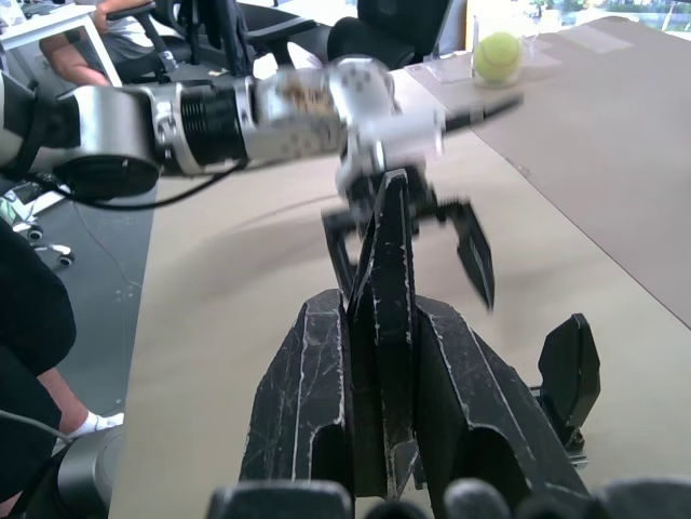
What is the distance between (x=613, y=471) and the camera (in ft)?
0.733

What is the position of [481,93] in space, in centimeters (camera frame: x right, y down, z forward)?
(19.0, -23.6, 58.8)

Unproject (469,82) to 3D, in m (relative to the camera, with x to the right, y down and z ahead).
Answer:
(0.183, -0.264, 0.618)

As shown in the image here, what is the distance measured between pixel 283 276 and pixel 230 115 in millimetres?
142

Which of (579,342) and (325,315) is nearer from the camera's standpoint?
(325,315)

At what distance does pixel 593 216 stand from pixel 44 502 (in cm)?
53.8

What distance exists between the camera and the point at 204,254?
40.8 centimetres

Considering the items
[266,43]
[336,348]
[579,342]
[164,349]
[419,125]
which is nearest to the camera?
[336,348]

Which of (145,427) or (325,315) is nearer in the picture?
(325,315)

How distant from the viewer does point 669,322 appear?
0.287 metres

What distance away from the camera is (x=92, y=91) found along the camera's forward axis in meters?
0.288

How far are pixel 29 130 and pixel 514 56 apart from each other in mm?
561

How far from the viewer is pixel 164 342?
1.105 feet

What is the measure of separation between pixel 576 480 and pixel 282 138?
0.298 meters

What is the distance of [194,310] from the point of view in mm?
357

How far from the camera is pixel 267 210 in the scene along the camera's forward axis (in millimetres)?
446

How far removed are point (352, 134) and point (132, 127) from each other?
15.9 centimetres

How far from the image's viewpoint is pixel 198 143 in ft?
1.018

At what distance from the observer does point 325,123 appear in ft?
1.017

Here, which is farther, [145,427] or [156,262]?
[156,262]

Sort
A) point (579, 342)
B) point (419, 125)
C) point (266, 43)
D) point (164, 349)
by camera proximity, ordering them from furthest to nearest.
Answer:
point (266, 43)
point (164, 349)
point (419, 125)
point (579, 342)

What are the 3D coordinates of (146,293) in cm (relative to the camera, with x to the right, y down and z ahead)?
(-18.6, 3.2, 38.2)
